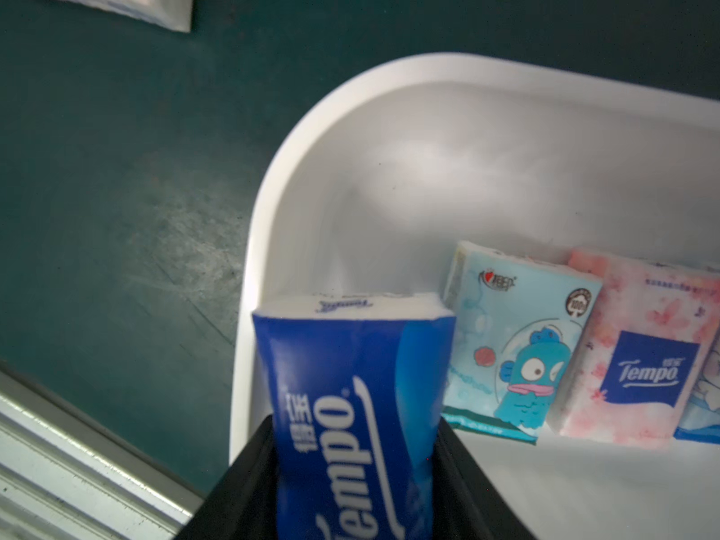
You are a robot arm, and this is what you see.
### am i right that pixel (614, 252) is further from camera than pixel (501, 294)
Yep.

### please estimate depth for pixel (343, 392)
[centimetres] Just the number.
6.9

### how far away is pixel (317, 27) from the camera in this shot
[centimetres] Just the number.
12.7

### Looking at this photo, what's the depth of pixel (8, 203)? [centimetres] Just the number.
13.3

### How far from the camera would you say pixel (546, 403) is? [centimetres] Just the number.
13.4

### So how far away from us is pixel (458, 79) in this picture? [centimetres] Just the number.
8.0

### Can you measure pixel (501, 294) to pixel (546, 403)? [centimetres] Just the number.
5.2

